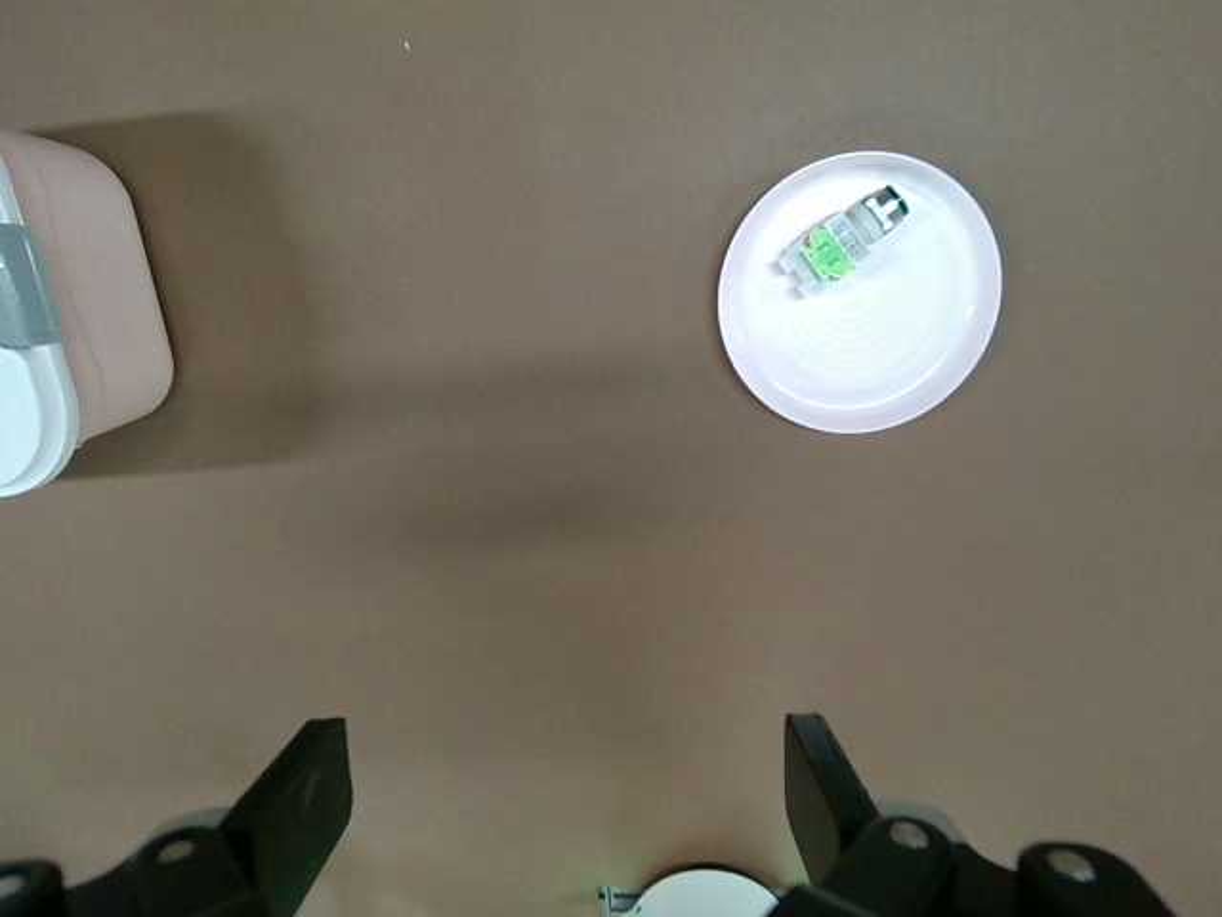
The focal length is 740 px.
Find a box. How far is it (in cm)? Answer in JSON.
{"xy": [67, 365], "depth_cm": 43.9}
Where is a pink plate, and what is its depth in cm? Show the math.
Location: (869, 365)
Edge pixels: (716, 292), (1001, 292)
Apparent size = 1001 - 716 = 285 px
True size ≈ 18.6 cm
Distance from the camera = focal length · true size / apparent size = 740 · 18.6 / 285 = 48.3 cm
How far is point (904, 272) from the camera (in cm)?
49.7
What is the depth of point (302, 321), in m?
0.549
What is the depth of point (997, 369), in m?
0.511
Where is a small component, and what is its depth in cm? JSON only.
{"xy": [839, 237], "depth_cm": 46.9}
